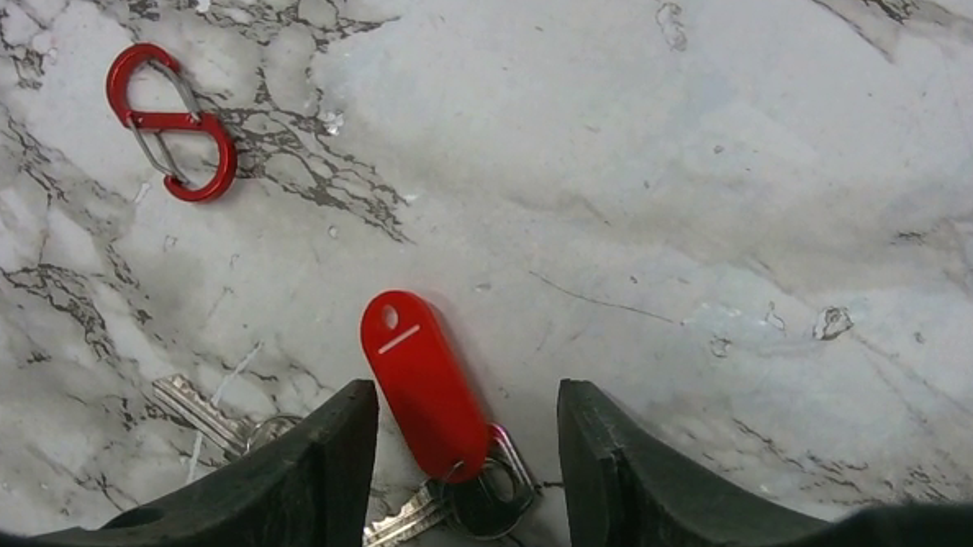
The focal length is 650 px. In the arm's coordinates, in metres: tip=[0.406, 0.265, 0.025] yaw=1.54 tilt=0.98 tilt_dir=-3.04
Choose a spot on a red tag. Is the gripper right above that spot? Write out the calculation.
Red tag: at (418, 374)
Spot straight below the gripper: (468, 391)
Gap right in the image ~ -0.012 m
Gap up in the image ~ 0.005 m
Image right, in the arm's axes = (cos(yaw), sin(yaw)) = (cos(1.54), sin(1.54)) = (0.031, 1.000)
Image up, in the arm's axes = (-sin(yaw), cos(yaw)) = (-1.000, 0.031)
Move = gap right * image right + gap up * image up = -0.012 * (0.031, 1.000) + 0.005 * (-1.000, 0.031) = (-0.005, -0.012) m
Target = tip + move = (0.406, 0.265) + (-0.005, -0.012) = (0.401, 0.253) m
Length of the move = sqrt((-0.005)**2 + (-0.012)**2) = 0.013 m
Lined up (within 0.02 m)? 0.013 < 0.02, so yes
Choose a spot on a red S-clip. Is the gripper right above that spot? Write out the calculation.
Red S-clip: at (138, 54)
Spot straight below the gripper: (468, 391)
Gap right in the image ~ -0.093 m
Gap up in the image ~ 0.092 m
Image right, in the arm's axes = (cos(yaw), sin(yaw)) = (cos(1.54), sin(1.54)) = (0.031, 1.000)
Image up, in the arm's axes = (-sin(yaw), cos(yaw)) = (-1.000, 0.031)
Move = gap right * image right + gap up * image up = -0.093 * (0.031, 1.000) + 0.092 * (-1.000, 0.031) = (-0.095, -0.090) m
Target = tip + move = (0.406, 0.265) + (-0.095, -0.090) = (0.311, 0.175) m
Length of the move = sqrt((-0.095)**2 + (-0.090)**2) = 0.131 m
Lined up (within 0.02 m)? 0.131 >= 0.02, so no
